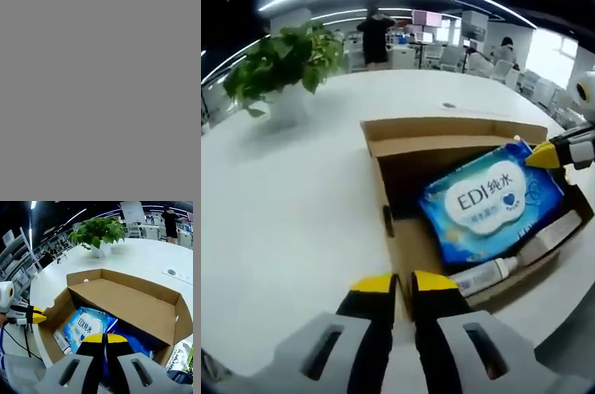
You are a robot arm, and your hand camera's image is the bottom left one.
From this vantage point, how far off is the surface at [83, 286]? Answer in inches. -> 10.0 in
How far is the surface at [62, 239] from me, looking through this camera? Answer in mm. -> 4843 mm
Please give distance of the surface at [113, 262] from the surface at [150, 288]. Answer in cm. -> 30.0 cm
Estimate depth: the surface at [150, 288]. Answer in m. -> 0.209 m
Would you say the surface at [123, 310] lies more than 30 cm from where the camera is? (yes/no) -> no
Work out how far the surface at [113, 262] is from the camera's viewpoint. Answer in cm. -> 44.5 cm
